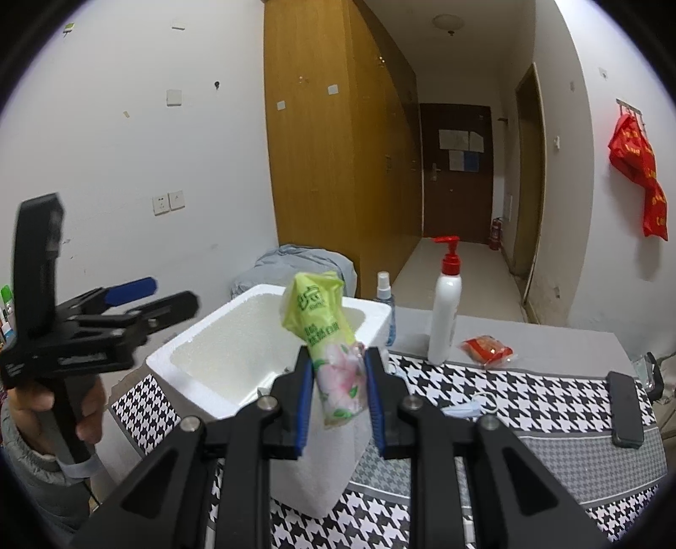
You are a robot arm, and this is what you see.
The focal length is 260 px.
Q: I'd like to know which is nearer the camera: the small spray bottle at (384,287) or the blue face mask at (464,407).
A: I'd say the blue face mask.
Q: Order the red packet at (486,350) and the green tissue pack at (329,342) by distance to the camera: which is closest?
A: The green tissue pack, by the look of it.
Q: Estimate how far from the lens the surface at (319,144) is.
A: Approximately 1.322 m.
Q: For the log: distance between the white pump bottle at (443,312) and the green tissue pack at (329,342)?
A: I get 0.282 m.
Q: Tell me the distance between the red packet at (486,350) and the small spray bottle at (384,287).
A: It comes to 0.203 m.
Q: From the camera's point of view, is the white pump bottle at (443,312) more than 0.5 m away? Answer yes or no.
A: no
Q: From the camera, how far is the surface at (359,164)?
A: Approximately 1.369 m.
